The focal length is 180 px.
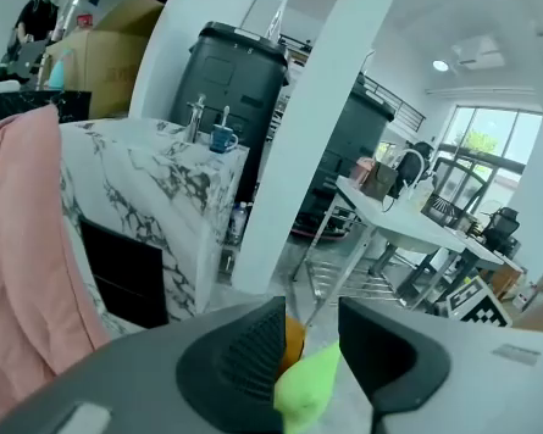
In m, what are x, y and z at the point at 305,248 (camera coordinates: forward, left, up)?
(1.192, -0.221, -0.208)

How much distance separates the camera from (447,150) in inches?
170.73

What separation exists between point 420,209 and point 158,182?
1.34m

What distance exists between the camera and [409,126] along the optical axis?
5.16m

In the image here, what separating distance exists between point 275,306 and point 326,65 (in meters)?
0.82

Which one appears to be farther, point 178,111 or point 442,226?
point 442,226

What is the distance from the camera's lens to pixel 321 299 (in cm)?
88.4

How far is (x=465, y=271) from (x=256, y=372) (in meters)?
1.60

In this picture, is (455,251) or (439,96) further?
(439,96)

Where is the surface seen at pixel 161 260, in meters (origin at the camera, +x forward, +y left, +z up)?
(0.434, 0.273, -0.106)

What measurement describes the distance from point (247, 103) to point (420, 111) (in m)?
7.22

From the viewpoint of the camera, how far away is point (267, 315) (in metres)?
0.08

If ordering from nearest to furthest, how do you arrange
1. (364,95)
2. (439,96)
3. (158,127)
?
(158,127) → (364,95) → (439,96)

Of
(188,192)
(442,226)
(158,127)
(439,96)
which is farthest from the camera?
(439,96)

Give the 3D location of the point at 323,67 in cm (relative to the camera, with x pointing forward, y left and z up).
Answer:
(57.3, -17.9, 58.5)

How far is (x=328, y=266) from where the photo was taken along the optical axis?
46.08 inches

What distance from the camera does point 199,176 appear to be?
1.119 ft

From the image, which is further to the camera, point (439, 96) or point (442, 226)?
point (439, 96)

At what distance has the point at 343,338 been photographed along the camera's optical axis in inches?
3.54

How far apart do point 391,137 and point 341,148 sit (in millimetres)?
6426

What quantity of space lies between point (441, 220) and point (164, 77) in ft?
7.40

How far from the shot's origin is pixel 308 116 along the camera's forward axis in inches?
26.29

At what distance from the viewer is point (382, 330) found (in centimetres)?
5.7
